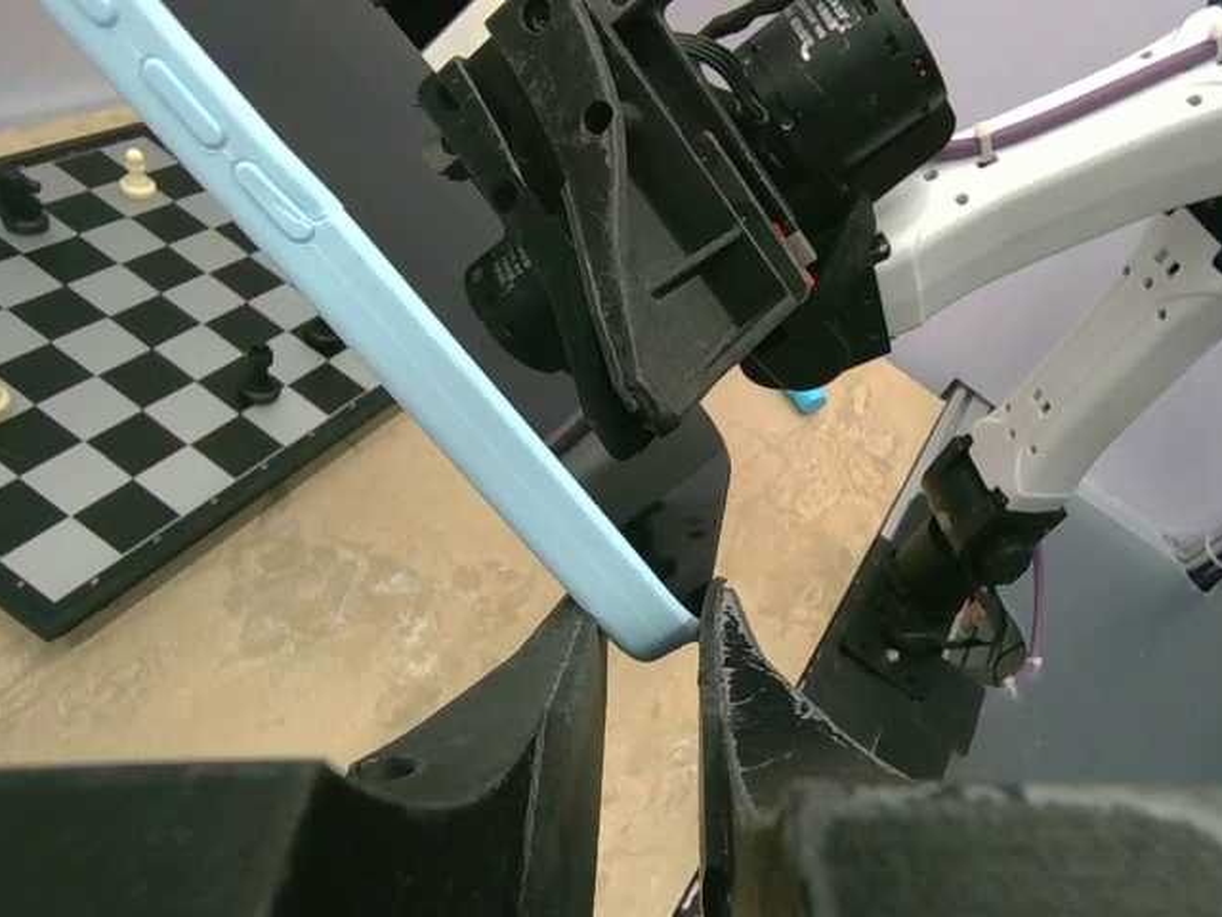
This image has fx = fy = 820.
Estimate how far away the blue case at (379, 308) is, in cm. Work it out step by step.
Real span ≈ 1.1 cm
Opposite edges: (345, 339), (405, 285)
Span in pixels = √((405 − 345)² + (339 − 285)²) = 81 px
Depth = focal length × real span ÷ span in pixels = 820 × 1.1 ÷ 81 = 11.1 cm
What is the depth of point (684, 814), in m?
0.47
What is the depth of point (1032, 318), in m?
0.79
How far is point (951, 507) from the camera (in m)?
0.56
